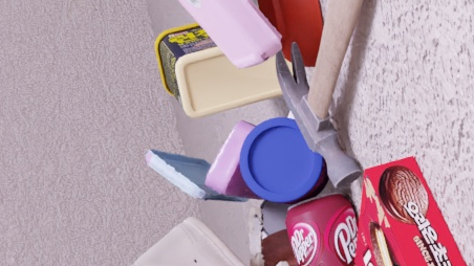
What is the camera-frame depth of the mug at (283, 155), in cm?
88.7
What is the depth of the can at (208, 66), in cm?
97.8
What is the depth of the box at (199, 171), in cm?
100.7
